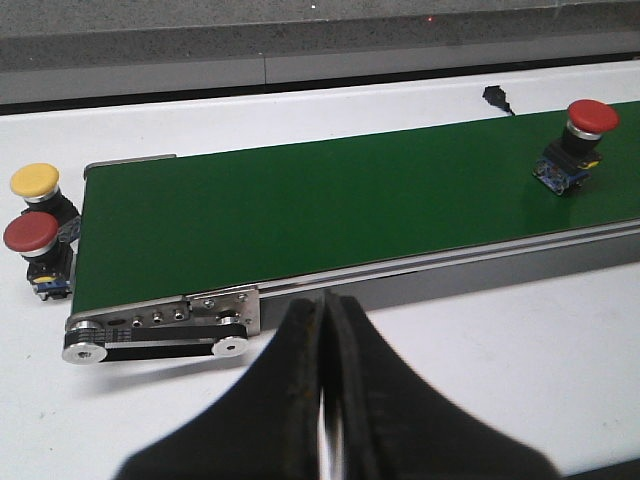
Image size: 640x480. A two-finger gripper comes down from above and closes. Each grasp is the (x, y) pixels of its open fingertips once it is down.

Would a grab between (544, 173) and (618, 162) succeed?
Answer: No

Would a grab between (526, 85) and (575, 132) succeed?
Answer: No

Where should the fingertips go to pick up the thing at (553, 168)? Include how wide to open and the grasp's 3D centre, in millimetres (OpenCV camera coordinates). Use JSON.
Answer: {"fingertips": [[542, 128], [615, 156]], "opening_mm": 59, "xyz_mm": [210, -62, 403]}

